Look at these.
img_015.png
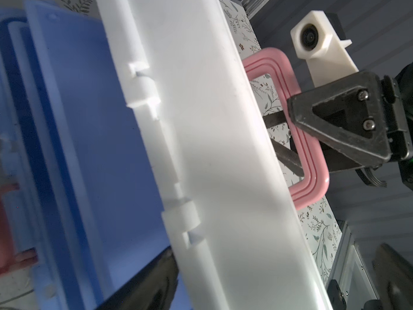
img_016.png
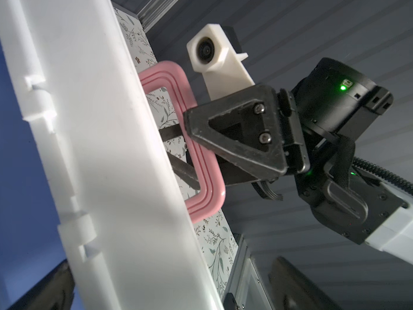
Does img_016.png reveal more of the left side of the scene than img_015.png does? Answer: no
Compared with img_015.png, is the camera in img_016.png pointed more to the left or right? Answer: right
